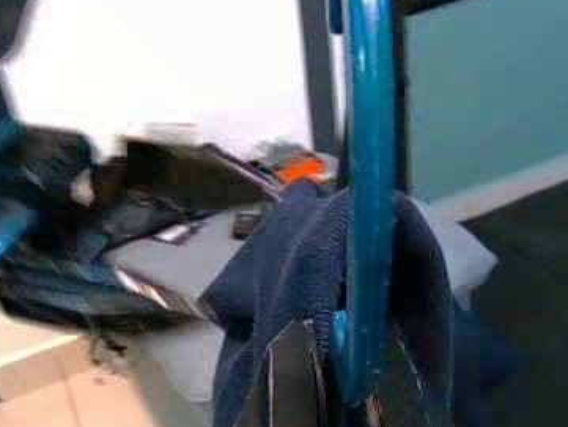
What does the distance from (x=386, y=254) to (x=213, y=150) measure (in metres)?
0.157

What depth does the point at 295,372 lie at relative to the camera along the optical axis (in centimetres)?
8.2

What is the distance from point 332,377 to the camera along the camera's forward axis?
0.083 meters

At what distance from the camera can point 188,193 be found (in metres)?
0.220

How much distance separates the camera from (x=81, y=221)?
21.9cm

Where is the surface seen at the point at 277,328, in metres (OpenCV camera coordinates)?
(-0.001, 0.020, 0.108)

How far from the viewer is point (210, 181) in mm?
217

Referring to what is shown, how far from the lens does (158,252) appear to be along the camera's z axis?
201 mm

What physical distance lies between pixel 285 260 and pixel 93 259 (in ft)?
0.376

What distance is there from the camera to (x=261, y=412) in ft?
0.255

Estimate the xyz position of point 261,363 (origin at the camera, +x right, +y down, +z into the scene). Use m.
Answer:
(-0.003, 0.020, 0.084)

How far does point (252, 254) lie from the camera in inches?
5.96

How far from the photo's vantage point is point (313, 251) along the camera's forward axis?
0.105 metres

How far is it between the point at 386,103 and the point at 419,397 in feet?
0.121

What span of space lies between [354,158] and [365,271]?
1.2 cm

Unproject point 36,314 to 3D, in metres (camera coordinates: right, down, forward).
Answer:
(-0.085, 0.035, 0.217)

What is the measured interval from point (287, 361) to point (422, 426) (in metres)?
0.020

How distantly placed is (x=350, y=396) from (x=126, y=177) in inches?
6.56
